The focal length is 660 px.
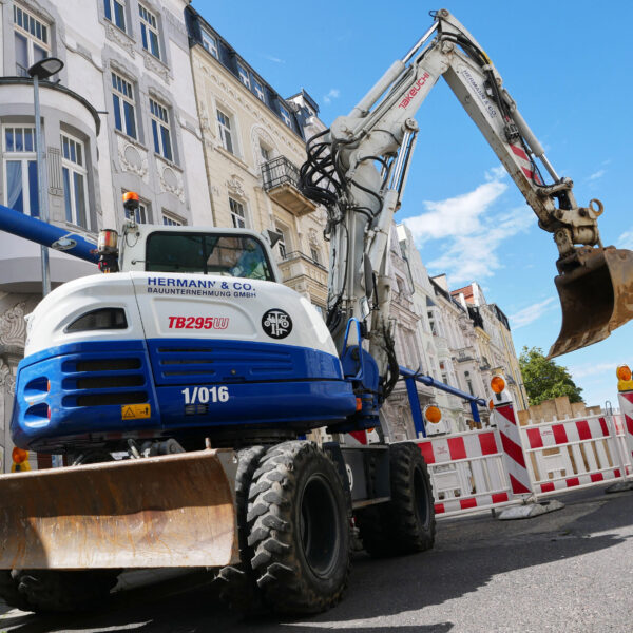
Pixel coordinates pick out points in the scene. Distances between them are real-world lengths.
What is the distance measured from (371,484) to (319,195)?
139 inches

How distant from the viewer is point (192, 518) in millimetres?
3801

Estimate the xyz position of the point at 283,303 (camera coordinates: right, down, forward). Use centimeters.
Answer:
(-25, -10, 499)

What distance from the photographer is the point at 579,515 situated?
24.9ft

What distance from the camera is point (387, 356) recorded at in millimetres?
7543

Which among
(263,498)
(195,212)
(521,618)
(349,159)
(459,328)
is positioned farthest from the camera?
(459,328)

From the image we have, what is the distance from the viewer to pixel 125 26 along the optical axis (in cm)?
1800

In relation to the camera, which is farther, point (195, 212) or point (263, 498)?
point (195, 212)

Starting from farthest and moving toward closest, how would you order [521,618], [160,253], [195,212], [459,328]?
1. [459,328]
2. [195,212]
3. [160,253]
4. [521,618]

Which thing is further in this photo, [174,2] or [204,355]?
[174,2]

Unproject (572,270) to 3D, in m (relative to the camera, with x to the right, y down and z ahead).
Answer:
(3.19, -0.57, 8.25)

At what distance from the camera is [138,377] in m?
4.39

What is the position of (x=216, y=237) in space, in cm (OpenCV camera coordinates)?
(-84, -66, 557)

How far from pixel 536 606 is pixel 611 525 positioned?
326 cm

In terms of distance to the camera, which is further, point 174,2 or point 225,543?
point 174,2

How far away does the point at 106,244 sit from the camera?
5.40 meters

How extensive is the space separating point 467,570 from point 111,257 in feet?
12.5

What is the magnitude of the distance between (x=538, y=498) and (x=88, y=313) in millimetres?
8161

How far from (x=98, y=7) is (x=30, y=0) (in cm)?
274

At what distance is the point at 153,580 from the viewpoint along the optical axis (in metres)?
7.06

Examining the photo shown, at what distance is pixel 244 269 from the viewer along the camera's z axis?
5520mm

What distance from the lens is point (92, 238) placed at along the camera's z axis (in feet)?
43.1

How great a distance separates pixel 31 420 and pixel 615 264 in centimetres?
652
